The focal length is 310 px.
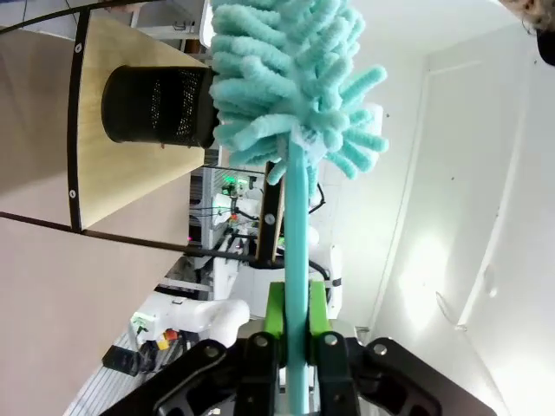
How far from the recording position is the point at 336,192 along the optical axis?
3.394 meters

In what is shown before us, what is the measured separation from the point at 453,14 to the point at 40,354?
9.006ft

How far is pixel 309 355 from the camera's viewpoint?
0.120m

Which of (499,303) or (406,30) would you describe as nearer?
(499,303)

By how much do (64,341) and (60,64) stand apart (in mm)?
444

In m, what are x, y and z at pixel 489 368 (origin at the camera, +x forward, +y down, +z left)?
(1.635, 1.083, -1.461)

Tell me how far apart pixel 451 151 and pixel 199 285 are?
2430 millimetres

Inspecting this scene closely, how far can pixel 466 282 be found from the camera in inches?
83.17

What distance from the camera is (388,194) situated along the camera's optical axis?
3381 millimetres

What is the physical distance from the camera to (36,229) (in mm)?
352

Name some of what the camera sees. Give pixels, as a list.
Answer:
- duster (295, 78)

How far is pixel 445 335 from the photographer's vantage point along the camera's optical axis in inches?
89.58

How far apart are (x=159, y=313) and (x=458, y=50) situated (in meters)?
2.991

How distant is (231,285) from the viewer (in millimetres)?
2848

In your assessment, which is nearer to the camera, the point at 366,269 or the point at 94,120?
the point at 94,120

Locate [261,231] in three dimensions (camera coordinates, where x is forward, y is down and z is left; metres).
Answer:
(0.240, 0.015, 0.013)

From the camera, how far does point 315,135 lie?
0.127 meters

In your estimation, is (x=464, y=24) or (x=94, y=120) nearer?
(x=94, y=120)
